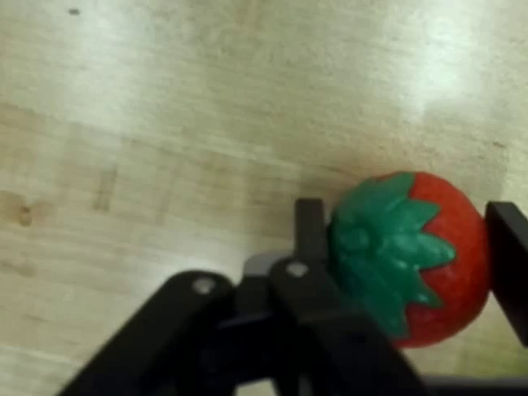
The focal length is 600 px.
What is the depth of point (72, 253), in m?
0.178
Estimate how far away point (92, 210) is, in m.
0.174
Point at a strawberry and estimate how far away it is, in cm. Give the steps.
Position in the image: (407, 229)
Endpoints: (400, 172), (420, 346)
Size in the image = sqrt((420 - 400)**2 + (346 - 172)**2) = 175 px
True size ~ 4.3 cm
Distance = focal length * true size / size in the image = 600 * 4.3 / 175 = 14.7 cm
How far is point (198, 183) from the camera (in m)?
0.173
